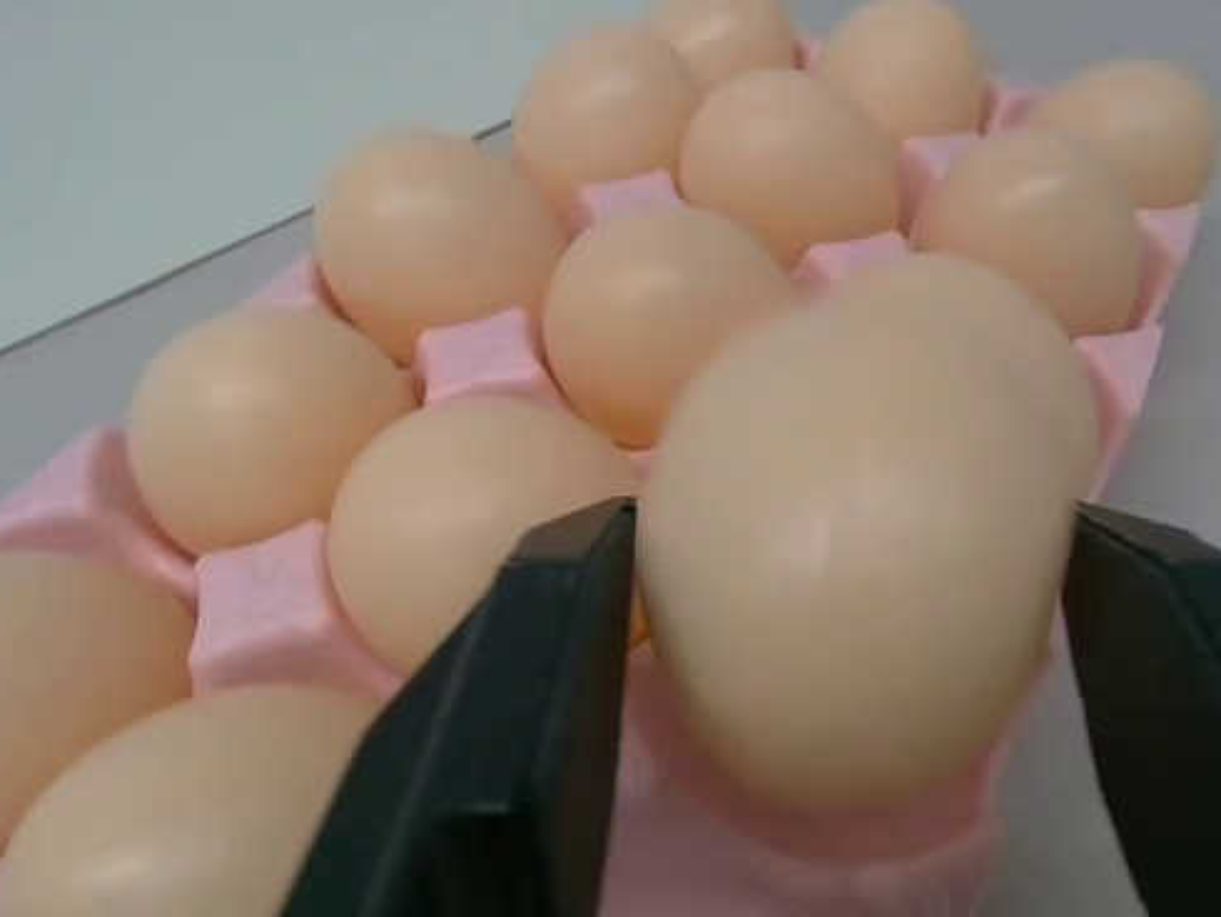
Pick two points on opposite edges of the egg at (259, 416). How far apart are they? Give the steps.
Real size ≈ 3.5 cm
Edge pixels: (156, 520), (348, 328)
Size in the image = √((348 − 156)² + (520 − 328)²) = 272 px
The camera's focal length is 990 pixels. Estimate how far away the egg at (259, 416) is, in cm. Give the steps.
Depth = focal length × real size / size in the image = 990 × 3.5 / 272 = 12.7 cm
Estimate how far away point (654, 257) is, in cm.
13.6
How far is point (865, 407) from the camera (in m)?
0.089
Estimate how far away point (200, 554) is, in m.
0.124
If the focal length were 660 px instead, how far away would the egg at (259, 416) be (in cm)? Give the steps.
Depth = focal length × real size / size in the image = 660 × 3.5 / 272 = 8.5 cm
